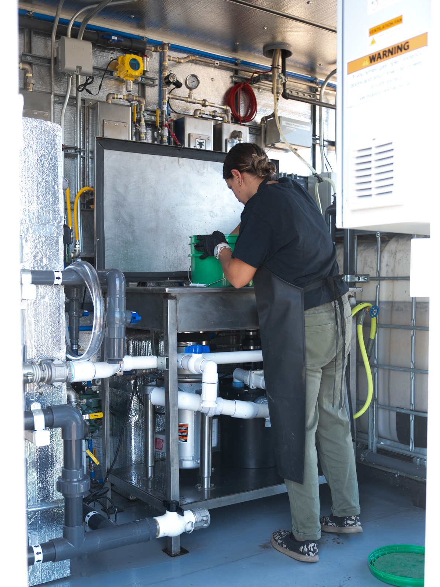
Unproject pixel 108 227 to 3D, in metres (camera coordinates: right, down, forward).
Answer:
(-0.55, -0.33, 2.96)

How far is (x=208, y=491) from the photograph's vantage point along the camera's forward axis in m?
2.40

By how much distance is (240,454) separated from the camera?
109 inches

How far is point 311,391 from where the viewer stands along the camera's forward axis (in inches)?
85.2

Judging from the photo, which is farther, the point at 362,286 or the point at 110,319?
the point at 362,286

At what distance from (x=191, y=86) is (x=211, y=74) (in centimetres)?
25

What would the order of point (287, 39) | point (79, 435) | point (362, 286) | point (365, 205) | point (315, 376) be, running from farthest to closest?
point (287, 39)
point (362, 286)
point (315, 376)
point (79, 435)
point (365, 205)

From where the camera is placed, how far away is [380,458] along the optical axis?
2.79m

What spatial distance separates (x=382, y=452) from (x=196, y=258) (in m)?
1.32

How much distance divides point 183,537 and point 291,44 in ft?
10.1

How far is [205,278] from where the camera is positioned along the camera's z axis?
8.39 feet

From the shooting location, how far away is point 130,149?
301 cm

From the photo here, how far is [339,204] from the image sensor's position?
1088 millimetres

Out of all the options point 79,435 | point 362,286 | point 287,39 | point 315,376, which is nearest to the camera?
point 79,435

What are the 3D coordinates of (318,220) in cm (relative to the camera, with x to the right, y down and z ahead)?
(37, -27, 223)

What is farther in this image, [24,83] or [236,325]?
[24,83]

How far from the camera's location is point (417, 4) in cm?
93

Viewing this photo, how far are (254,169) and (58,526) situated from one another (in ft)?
4.96

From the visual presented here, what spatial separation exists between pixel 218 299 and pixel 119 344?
1.60 feet

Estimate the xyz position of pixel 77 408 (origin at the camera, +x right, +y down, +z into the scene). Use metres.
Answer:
(-0.46, 0.37, 1.89)

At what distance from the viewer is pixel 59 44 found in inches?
125

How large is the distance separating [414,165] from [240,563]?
1664mm
